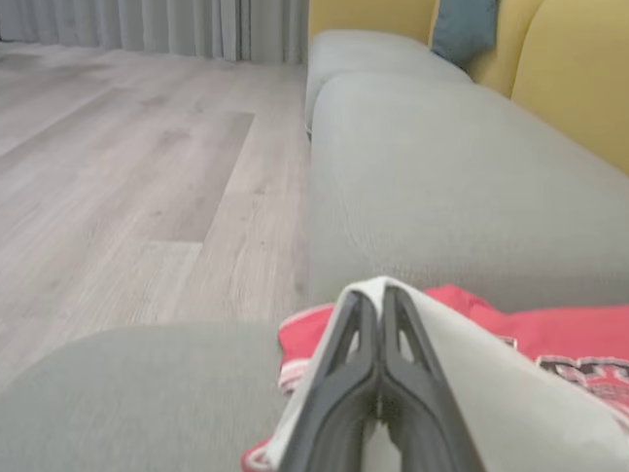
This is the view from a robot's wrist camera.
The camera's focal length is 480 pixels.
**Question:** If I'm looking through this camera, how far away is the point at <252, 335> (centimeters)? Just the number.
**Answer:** 37.5

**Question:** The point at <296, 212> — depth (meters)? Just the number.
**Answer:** 1.377

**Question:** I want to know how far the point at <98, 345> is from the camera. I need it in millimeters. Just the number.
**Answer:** 372

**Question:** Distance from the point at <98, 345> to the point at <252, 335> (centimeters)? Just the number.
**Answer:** 11.3

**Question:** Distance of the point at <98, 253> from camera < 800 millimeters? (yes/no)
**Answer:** no

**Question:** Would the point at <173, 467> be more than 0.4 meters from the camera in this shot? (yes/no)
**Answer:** no

